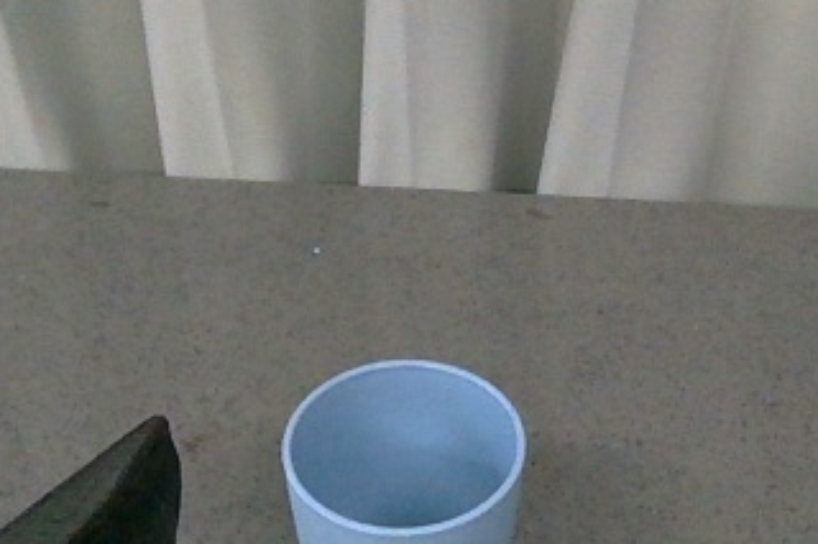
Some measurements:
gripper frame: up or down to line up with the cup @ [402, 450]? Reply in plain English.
In the tool frame, pointing straight at the cup @ [402, 450] requires the gripper to move down.
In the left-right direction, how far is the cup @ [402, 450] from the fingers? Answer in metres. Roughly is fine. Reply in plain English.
Taken left-right from the claw, the cup @ [402, 450] is located 0.05 metres left.
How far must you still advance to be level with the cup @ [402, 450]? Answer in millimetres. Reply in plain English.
In the gripper's forward direction, the gap from the tips to the cup @ [402, 450] measures 217 millimetres.
